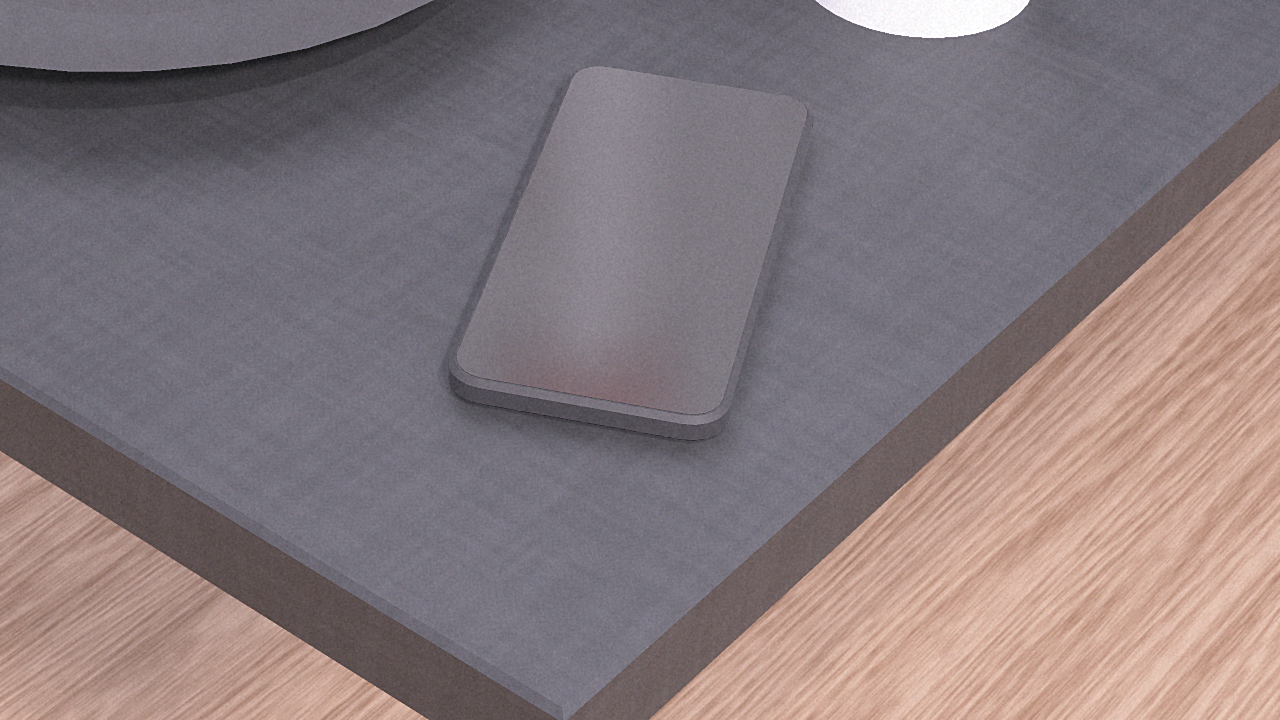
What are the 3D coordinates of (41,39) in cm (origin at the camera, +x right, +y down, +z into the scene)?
(-16.9, -9.1, 79.8)

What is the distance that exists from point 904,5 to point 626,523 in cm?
23.5

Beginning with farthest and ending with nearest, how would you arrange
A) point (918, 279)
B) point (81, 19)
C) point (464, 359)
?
1. point (81, 19)
2. point (918, 279)
3. point (464, 359)

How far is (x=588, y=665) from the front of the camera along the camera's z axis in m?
0.64

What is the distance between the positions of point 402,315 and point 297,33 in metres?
0.11

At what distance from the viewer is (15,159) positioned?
30.54 inches

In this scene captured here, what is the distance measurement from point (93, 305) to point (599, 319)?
13.1 cm

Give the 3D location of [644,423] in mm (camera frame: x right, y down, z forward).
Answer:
(1, 16, 696)

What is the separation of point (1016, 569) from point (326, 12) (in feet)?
3.04

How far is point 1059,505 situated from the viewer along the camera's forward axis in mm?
1702

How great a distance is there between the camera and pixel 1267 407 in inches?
70.25

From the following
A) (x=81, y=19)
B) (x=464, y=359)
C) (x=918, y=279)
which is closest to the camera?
(x=464, y=359)

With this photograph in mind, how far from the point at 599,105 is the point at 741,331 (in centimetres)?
10.6

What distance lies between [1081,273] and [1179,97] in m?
0.09

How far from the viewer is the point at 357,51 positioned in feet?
2.71

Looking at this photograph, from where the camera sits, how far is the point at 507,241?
2.444 feet

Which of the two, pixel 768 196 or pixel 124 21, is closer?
pixel 768 196

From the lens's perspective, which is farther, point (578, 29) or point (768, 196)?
point (578, 29)

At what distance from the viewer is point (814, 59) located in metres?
0.83

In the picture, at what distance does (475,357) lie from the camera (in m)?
0.71

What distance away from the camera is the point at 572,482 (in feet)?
2.25

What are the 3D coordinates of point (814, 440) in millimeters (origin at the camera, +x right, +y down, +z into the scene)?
(43, 20, 702)
